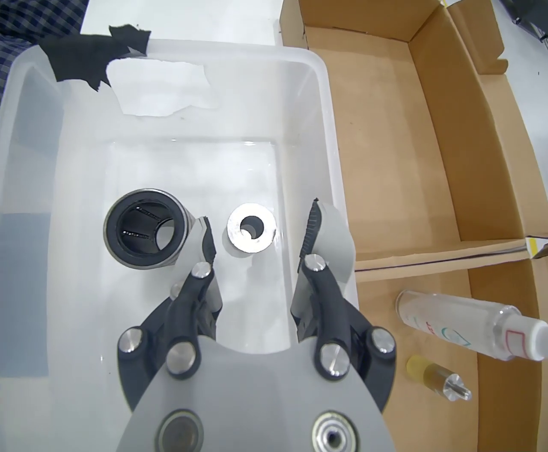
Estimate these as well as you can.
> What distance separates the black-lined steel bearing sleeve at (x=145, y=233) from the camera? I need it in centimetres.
Estimated at 16.3 centimetres.
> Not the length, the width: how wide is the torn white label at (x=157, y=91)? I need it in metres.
Close to 0.070 metres.
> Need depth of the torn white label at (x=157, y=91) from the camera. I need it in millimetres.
About 149 millimetres.
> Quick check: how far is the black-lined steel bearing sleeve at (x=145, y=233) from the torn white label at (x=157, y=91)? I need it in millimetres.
Roughly 109 millimetres in a straight line.
